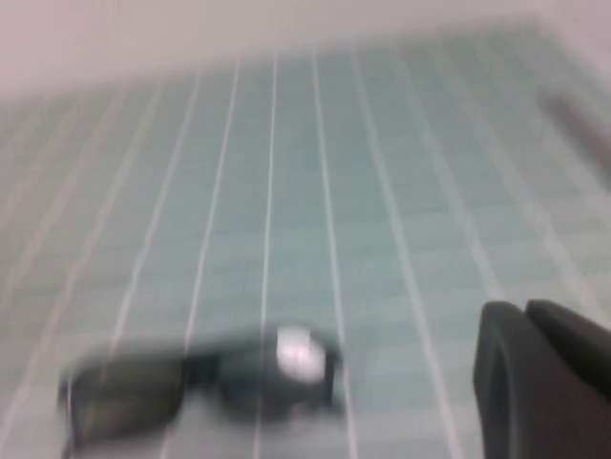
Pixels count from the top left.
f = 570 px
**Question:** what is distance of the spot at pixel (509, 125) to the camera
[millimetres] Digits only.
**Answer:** 561

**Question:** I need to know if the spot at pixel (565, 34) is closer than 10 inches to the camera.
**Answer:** no

